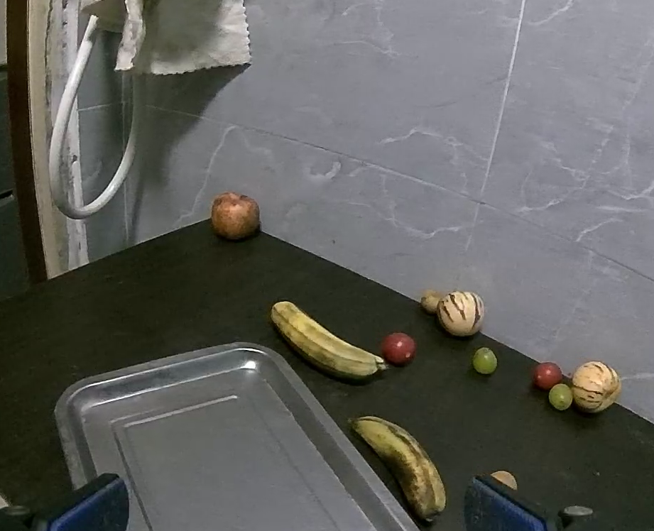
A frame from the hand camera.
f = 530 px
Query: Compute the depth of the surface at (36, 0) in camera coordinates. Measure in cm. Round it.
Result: 65 centimetres.
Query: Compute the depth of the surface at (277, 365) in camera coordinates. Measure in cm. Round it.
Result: 46 centimetres.
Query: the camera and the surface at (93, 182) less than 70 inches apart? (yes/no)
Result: Yes.
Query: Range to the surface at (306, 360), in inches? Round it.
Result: 20 inches.
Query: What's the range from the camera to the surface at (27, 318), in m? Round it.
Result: 0.49 metres.
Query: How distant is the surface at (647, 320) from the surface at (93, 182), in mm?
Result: 845 millimetres.
